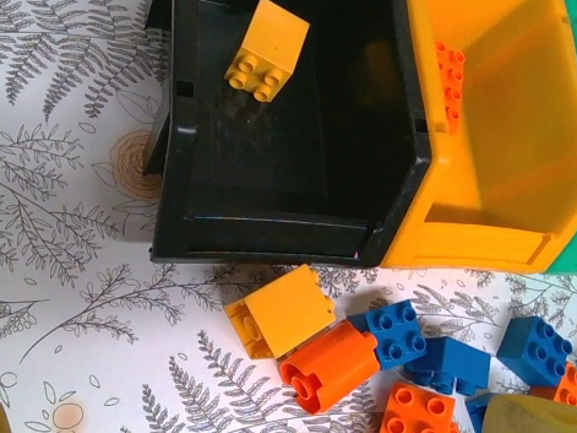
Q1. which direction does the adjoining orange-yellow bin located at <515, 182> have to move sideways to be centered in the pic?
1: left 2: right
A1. 1: left

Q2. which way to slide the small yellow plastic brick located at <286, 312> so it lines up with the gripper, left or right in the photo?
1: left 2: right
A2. 1: left

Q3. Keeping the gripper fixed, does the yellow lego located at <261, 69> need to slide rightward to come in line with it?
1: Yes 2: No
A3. 2: No

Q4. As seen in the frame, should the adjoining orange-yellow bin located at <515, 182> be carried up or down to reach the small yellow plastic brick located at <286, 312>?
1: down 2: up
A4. 1: down

